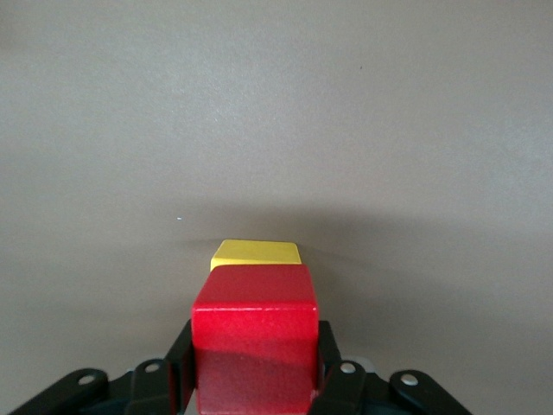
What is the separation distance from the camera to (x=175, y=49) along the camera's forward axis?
0.689 ft

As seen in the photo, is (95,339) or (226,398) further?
(95,339)

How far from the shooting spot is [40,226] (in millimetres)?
224

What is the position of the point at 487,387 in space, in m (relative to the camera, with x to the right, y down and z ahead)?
(0.155, 0.131, 0.246)

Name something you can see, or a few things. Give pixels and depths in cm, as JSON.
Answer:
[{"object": "red block", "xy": [255, 338], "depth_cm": 13.5}, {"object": "yellow block", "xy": [257, 252], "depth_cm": 20.3}]

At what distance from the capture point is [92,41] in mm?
208

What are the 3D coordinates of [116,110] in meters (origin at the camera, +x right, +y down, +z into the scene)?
(-0.105, -0.065, 0.215)

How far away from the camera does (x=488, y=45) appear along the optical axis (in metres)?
0.211

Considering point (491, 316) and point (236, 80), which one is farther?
point (491, 316)

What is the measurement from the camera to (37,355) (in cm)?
23.8

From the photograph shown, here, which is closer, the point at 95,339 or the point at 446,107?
the point at 446,107

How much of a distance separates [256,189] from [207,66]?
84 mm

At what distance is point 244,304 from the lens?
0.135 metres

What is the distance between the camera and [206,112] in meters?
0.216

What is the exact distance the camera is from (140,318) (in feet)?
0.771

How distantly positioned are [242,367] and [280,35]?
0.624ft

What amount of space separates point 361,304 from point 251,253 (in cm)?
9.1

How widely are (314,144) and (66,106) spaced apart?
6.35 inches
